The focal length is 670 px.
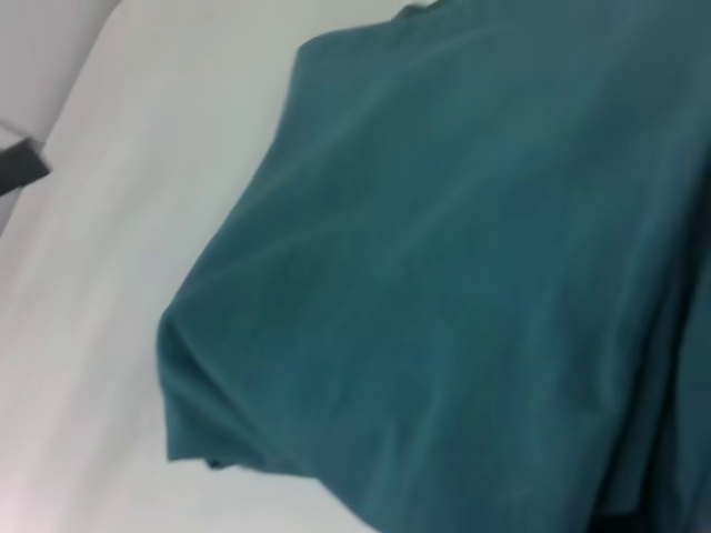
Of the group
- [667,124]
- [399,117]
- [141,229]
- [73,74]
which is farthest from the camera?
[73,74]

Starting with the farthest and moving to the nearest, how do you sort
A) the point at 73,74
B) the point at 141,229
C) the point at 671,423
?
the point at 73,74 → the point at 141,229 → the point at 671,423

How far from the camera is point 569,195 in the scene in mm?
260

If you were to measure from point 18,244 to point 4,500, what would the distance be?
27.6 cm

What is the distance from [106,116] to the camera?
641 mm

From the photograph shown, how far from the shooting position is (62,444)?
0.462 meters

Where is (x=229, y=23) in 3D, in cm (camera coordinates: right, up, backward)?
(-10.5, 19.4, -53.6)

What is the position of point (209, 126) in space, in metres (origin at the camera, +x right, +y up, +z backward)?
(-0.112, 0.105, -0.494)

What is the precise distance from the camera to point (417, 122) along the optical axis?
33.5 centimetres

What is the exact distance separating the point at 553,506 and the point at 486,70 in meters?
0.195

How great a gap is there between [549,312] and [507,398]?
0.114 ft

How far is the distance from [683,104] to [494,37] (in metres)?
0.107

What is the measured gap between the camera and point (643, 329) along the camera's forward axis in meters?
0.221

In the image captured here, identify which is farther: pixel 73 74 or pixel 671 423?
pixel 73 74

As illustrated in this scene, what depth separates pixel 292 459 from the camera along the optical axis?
0.306 meters

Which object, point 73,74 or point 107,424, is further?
point 73,74

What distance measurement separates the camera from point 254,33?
499mm

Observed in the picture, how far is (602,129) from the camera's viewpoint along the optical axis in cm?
26.2

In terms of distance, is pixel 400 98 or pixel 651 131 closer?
pixel 651 131

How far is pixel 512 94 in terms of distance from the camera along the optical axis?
30.0 cm

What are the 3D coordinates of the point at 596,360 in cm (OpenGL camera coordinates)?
(7.9, -3.1, -22.8)

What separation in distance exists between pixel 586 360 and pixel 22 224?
61.7 cm

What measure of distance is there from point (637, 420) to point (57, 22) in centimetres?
74.7
